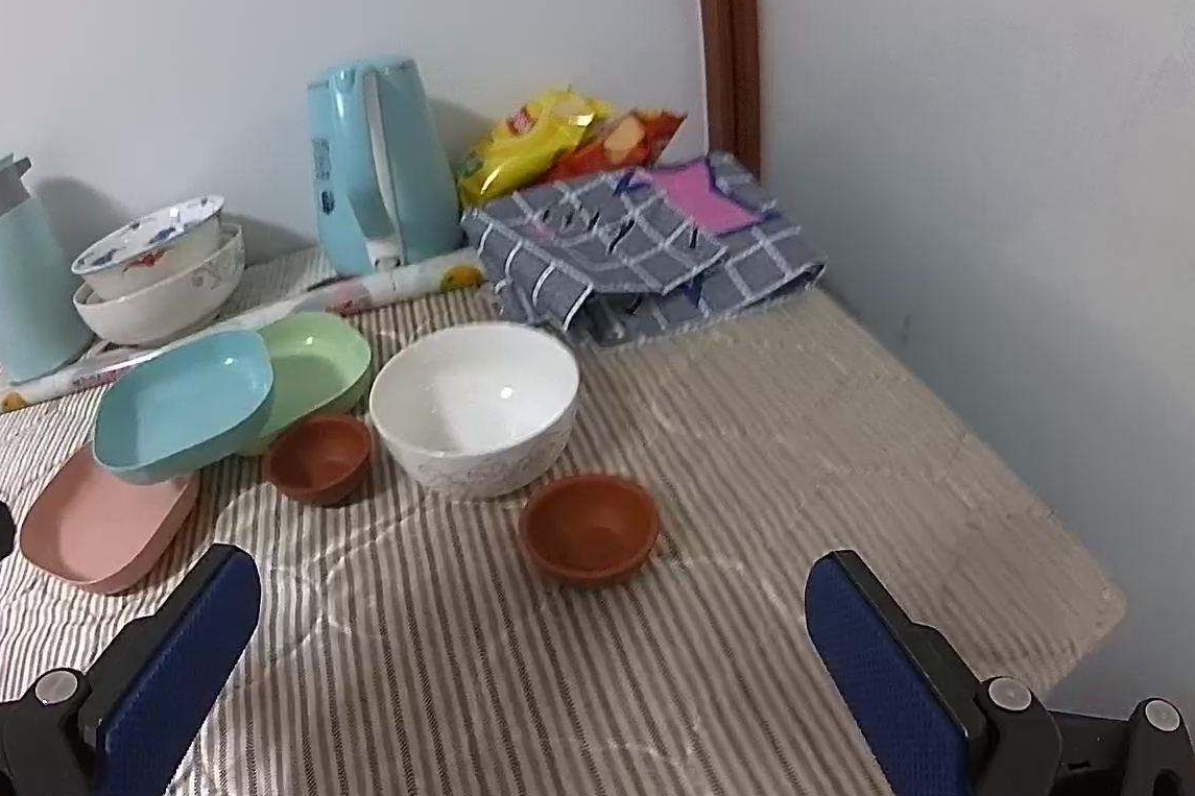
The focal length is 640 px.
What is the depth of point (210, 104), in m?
0.599
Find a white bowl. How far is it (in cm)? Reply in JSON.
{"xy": [475, 409], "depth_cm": 41.0}
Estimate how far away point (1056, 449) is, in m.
0.388
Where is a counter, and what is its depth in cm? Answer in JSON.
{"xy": [731, 701], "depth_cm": 25.5}
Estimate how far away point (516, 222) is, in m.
0.534
